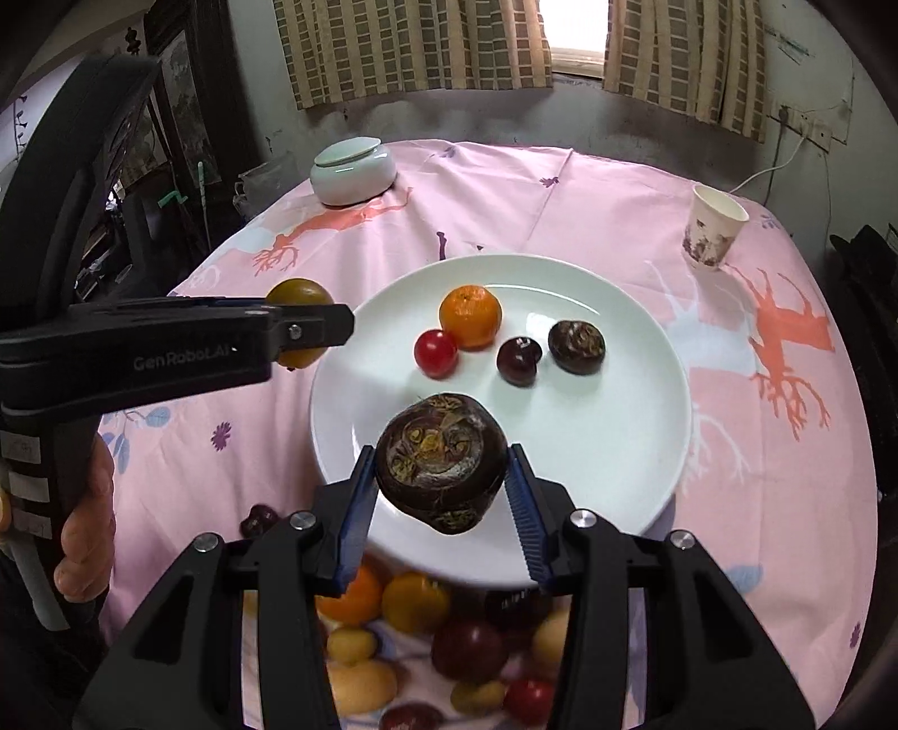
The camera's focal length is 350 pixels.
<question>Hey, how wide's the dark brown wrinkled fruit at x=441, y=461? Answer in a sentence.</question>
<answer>To fit around the dark brown wrinkled fruit at x=441, y=461, the fingers should spread 1.7 in.</answer>
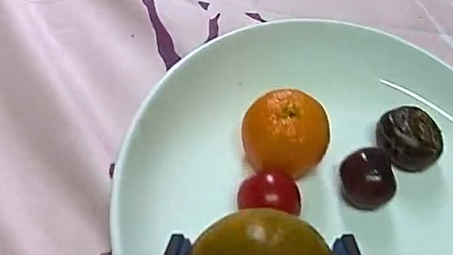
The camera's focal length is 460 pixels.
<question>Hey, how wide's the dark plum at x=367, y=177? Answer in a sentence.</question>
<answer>To fit around the dark plum at x=367, y=177, the fingers should spread 1.2 in.</answer>
